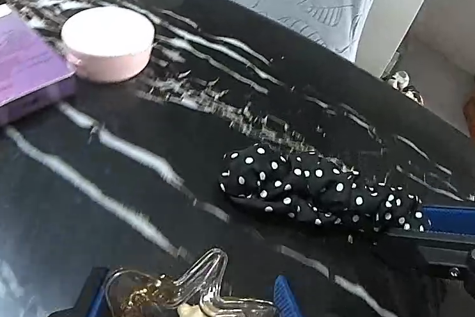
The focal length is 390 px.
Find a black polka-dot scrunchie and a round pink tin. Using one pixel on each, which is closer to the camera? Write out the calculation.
Black polka-dot scrunchie: pixel (307, 185), depth: about 15.7 cm
Round pink tin: pixel (106, 42), depth: about 19.3 cm
Compare the depths: 15.7 < 19.3
Answer: black polka-dot scrunchie
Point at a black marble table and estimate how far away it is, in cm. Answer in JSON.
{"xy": [0, 204], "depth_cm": 14.9}
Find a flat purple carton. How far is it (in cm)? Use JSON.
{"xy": [9, 62], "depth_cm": 17.9}
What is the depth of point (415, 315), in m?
0.151
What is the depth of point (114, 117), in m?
0.191
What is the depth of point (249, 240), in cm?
16.2
